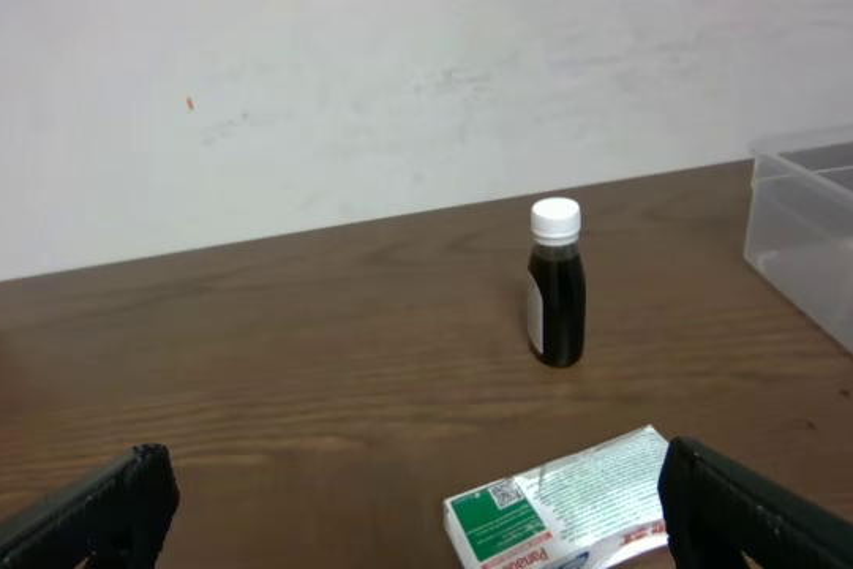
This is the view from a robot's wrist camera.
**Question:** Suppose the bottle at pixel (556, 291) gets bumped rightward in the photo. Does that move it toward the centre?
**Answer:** No

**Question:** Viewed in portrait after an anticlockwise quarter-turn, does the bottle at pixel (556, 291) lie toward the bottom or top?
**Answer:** Top

